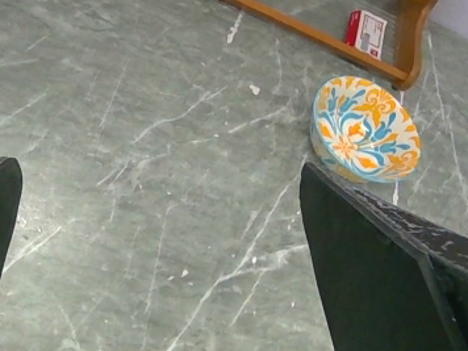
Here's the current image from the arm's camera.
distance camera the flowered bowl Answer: 55.5 centimeters
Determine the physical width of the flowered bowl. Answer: 10.5 centimeters
